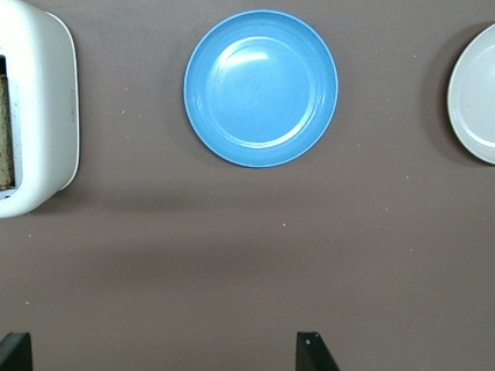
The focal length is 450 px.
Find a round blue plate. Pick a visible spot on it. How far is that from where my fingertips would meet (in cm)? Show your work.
Where the fingertips would meet: at (165, 341), depth ≈ 16.4 cm
Round blue plate: at (261, 74), depth ≈ 58.5 cm
Ahead = object depth - fingertip depth = 58.5 - 16.4 = 42.1 cm
Right of the fingertips ≈ 9.8 cm
Down from the fingertips ≈ -18.9 cm
Straight-line distance = sqrt(ahead^2 + right^2 + down^2) = sqrt(42.1^2 + 9.8^2 + (-18.9)^2) = 47.2 cm
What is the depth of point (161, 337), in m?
0.656
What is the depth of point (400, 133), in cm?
61.6
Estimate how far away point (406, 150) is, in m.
0.621
